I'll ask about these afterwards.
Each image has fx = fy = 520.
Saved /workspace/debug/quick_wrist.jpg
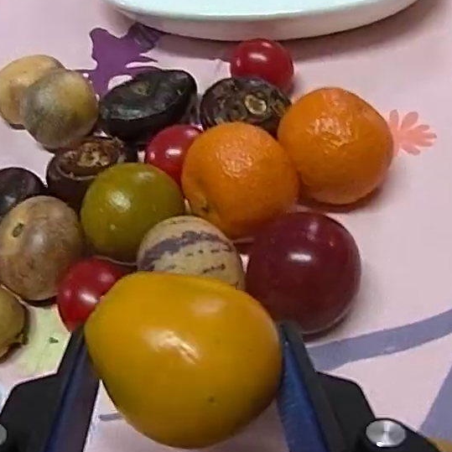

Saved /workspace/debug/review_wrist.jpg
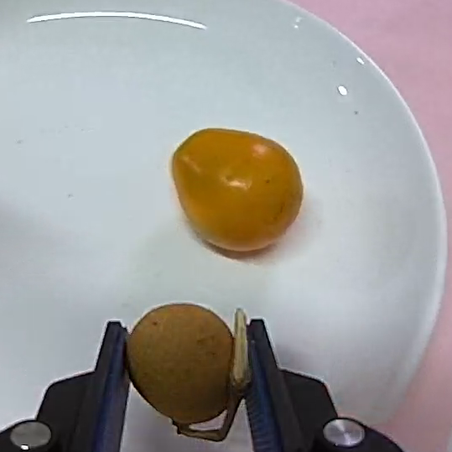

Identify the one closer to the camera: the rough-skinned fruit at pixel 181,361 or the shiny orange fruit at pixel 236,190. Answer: The rough-skinned fruit
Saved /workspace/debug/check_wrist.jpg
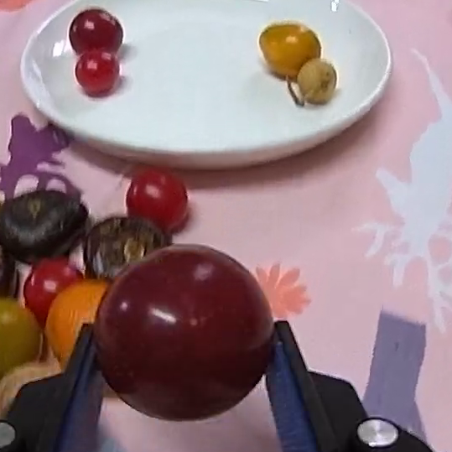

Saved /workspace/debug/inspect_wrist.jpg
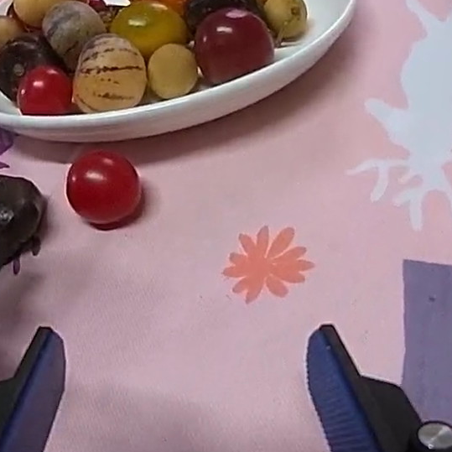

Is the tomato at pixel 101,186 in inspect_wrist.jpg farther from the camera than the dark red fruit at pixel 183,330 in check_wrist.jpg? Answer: Yes
